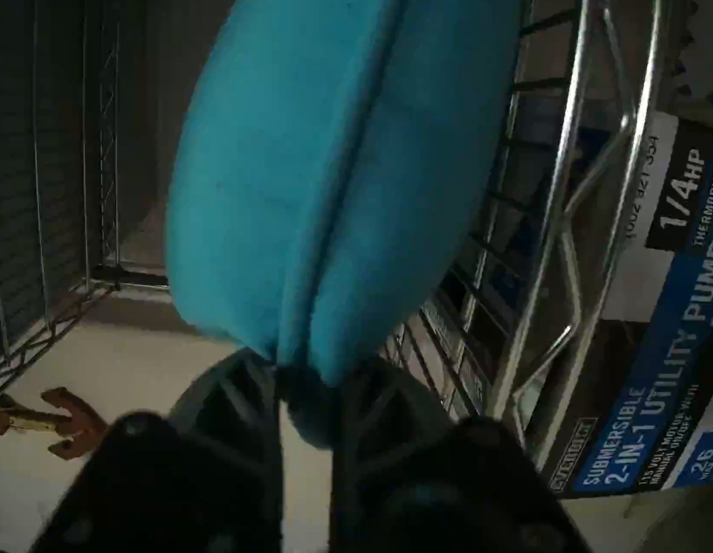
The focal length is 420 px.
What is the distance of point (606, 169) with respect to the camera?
0.378ft

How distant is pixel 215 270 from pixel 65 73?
478 millimetres

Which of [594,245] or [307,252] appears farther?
[594,245]

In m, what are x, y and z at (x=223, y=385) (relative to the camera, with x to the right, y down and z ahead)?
(-0.028, 0.024, 0.088)

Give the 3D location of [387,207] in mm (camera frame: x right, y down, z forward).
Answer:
(6, -13, 79)

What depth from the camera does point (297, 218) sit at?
0.078 m

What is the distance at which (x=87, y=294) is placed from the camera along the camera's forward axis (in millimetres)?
521

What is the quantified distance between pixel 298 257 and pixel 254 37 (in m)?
0.043

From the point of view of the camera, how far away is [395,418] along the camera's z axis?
0.282 feet

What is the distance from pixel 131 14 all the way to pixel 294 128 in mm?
629

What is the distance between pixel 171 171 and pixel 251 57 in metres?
0.660

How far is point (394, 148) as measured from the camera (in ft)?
0.248

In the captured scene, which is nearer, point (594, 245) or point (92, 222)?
point (594, 245)

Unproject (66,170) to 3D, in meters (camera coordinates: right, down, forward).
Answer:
(-0.337, -0.119, 0.431)

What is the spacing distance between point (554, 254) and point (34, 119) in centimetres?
46.6

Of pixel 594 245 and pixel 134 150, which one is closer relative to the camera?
pixel 594 245

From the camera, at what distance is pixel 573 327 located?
0.130 metres

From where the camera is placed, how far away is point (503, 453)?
0.074 metres

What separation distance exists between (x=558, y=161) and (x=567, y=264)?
31mm

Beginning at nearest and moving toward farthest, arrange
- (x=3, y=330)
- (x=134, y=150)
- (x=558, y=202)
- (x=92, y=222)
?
(x=558, y=202) → (x=3, y=330) → (x=92, y=222) → (x=134, y=150)

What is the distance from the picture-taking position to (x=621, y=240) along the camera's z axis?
4.75 inches

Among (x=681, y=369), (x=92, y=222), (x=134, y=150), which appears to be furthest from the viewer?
(x=134, y=150)

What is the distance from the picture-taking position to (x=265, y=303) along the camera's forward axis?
86 mm
